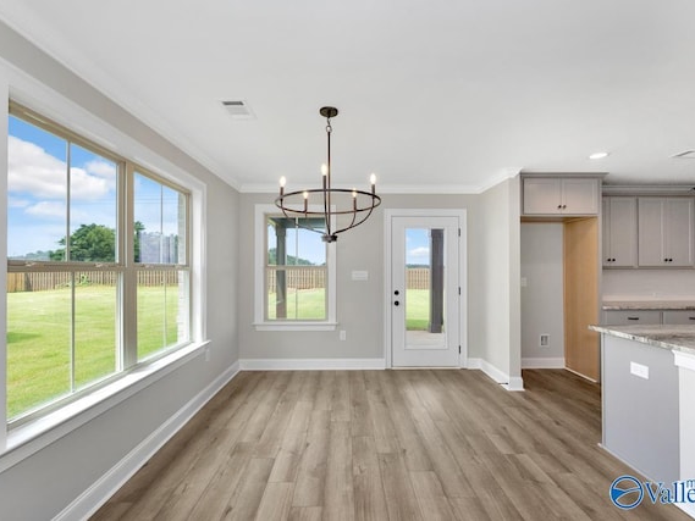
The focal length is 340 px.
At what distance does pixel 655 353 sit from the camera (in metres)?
2.17

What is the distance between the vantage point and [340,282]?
4566mm

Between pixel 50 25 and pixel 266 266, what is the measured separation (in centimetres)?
321

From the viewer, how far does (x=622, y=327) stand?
2494 millimetres

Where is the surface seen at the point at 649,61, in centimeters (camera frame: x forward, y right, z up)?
(182, 158, 105)

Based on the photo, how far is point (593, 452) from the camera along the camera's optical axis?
8.44ft

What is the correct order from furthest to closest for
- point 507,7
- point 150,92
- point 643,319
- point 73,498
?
point 643,319, point 150,92, point 73,498, point 507,7

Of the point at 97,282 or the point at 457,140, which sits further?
the point at 457,140

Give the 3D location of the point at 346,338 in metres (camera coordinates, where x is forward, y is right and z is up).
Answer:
(4.56, -0.02, -1.04)

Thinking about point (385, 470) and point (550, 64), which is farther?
point (385, 470)

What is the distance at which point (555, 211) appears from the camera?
394cm

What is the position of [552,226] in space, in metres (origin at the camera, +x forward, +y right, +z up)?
(4.59, 2.72, 0.45)

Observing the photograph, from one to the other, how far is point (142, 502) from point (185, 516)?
1.06 ft

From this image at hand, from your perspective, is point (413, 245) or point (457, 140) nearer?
point (457, 140)

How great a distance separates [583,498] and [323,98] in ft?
9.56

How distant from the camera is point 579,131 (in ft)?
9.03

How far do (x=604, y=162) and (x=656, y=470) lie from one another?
2.80 m

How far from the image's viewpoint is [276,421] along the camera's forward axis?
3045 millimetres

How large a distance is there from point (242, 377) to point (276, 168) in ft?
8.32

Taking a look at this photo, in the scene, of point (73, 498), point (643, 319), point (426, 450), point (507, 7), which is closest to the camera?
point (507, 7)

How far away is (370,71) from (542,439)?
299 centimetres

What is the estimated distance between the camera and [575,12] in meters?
1.47

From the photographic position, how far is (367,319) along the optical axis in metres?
4.57
